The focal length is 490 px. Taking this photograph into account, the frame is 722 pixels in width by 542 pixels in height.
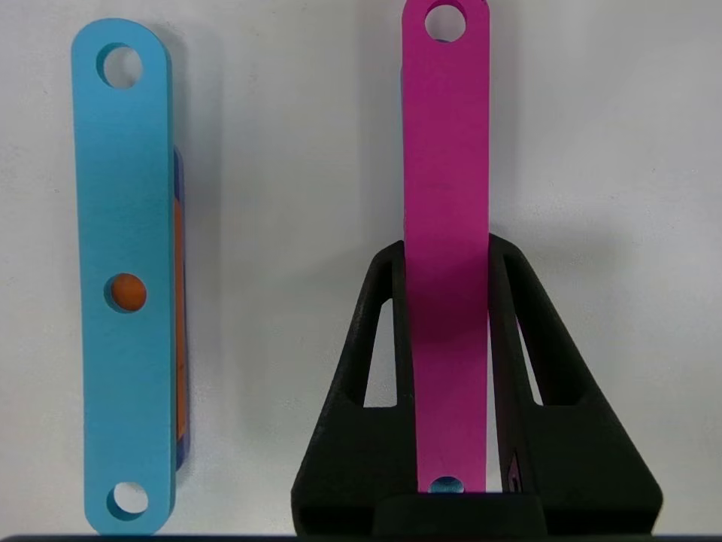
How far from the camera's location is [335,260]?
13.0 cm

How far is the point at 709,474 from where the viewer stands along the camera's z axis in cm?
13.6

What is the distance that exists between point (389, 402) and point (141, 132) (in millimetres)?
90

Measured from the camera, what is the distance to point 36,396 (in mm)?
134

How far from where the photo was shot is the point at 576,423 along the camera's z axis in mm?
78

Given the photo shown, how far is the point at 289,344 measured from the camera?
0.434ft

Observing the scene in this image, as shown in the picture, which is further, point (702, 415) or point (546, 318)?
point (702, 415)

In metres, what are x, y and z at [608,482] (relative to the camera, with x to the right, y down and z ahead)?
(0.037, 0.031, 0.069)

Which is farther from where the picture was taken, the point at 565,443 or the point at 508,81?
the point at 508,81

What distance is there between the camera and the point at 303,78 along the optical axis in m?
0.12

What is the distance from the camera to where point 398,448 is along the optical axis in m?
0.08

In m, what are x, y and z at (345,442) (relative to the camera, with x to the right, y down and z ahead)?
(-0.002, 0.028, 0.080)

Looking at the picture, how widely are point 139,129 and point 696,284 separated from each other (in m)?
0.15

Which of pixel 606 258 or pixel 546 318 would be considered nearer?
pixel 546 318

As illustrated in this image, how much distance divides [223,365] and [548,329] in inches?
3.29

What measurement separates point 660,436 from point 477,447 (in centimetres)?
6.0

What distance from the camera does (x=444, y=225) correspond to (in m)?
0.11

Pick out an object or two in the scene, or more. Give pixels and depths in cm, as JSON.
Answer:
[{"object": "blue strip", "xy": [125, 279], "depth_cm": 12.1}, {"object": "pink strip", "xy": [445, 189], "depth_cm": 11.2}]
